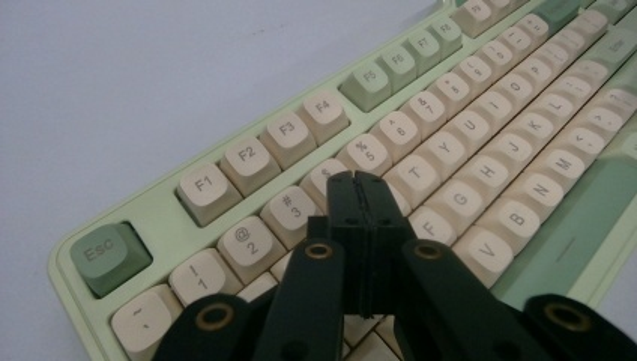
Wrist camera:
pixel (89, 345) depth: 10 cm
3D dist pixel (185, 256) to pixel (251, 321): 6 cm
pixel (185, 256) distance from lens: 11 cm
range to pixel (615, 38): 18 cm
dist pixel (56, 172) to pixel (89, 345): 10 cm
range pixel (104, 59) to pixel (182, 170): 14 cm
extra camera distance pixel (104, 59) compared to pixel (56, 172): 4 cm
